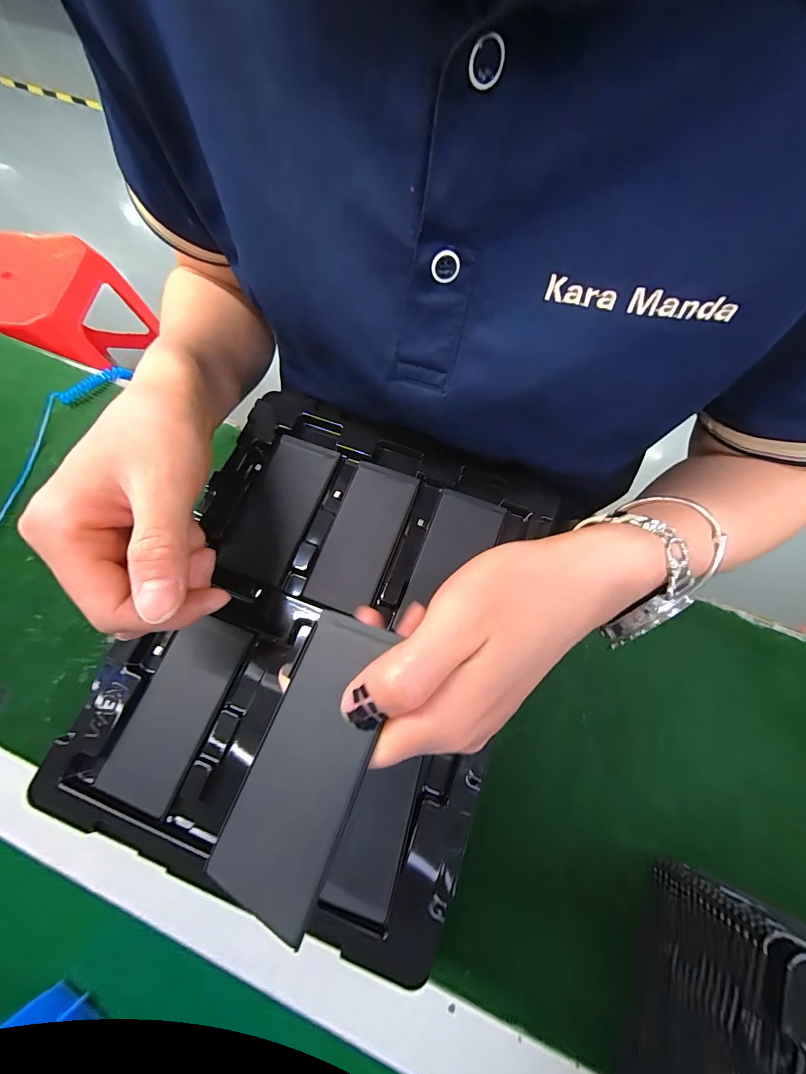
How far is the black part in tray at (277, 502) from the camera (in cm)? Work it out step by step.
Edge pixels: (307, 442), (244, 577)
Real span ≈ 9.7 cm
Apparent span = sqrt((307 - 244)^2 + (577 - 442)^2) = 149 px
Focal length ≈ 400 px
Distance = focal length * real span / apparent span = 400 * 9.7 / 149 = 26.0 cm
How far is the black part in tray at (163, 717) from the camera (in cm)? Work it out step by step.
Edge pixels: (219, 621), (126, 805)
Real span ≈ 11.5 cm
Apparent span = sqrt((219 - 126)^2 + (805 - 621)^2) = 206 px
Distance = focal length * real span / apparent span = 400 * 11.5 / 206 = 22.3 cm
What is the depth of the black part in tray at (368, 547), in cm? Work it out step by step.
Edge pixels: (390, 469), (329, 609)
Real span ≈ 9.8 cm
Apparent span = sqrt((390 - 329)^2 + (609 - 469)^2) = 153 px
Distance = focal length * real span / apparent span = 400 * 9.8 / 153 = 25.6 cm
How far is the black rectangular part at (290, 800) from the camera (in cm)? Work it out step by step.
Edge pixels: (363, 623), (249, 912)
Real span ≈ 11.6 cm
Apparent span = sqrt((363 - 249)^2 + (912 - 623)^2) = 311 px
Distance = focal length * real span / apparent span = 400 * 11.6 / 311 = 14.9 cm
